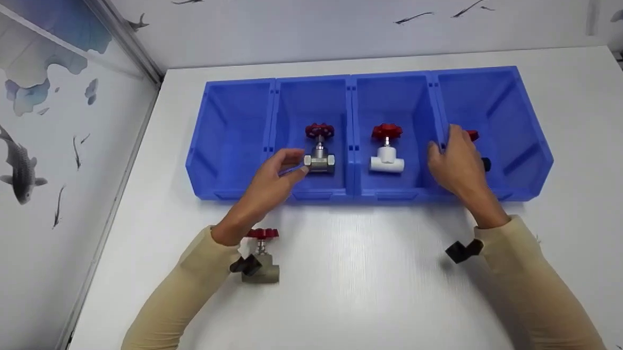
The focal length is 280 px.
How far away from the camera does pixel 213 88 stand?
1.938 feet

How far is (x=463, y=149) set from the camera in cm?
44.6

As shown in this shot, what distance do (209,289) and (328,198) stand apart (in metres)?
0.253

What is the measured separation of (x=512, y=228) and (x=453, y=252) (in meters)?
0.088

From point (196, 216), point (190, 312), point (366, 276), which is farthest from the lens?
point (196, 216)

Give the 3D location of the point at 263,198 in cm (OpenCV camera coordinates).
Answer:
(-6.7, 3.3, 39.0)

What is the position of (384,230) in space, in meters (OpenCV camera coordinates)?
(0.135, 0.103, 0.534)

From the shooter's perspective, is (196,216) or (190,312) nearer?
(190,312)

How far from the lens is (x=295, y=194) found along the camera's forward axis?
539 millimetres

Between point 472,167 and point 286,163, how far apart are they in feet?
0.952

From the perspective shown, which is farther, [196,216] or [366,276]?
[196,216]

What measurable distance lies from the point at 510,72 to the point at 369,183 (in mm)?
327

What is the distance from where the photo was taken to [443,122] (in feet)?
1.645

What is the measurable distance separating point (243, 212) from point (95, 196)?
1.507 ft

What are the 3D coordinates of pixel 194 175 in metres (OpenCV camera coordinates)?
(-0.222, 0.001, 0.527)

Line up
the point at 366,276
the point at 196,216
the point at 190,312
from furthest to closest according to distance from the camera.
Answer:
1. the point at 196,216
2. the point at 366,276
3. the point at 190,312

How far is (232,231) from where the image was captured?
385 millimetres

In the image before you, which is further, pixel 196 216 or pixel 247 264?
pixel 196 216

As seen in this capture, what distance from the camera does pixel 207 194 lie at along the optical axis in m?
0.546

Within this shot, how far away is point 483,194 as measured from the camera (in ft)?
1.372

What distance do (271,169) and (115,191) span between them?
19.34 inches

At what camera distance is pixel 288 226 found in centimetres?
55.2

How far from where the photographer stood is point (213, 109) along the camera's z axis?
23.49 inches
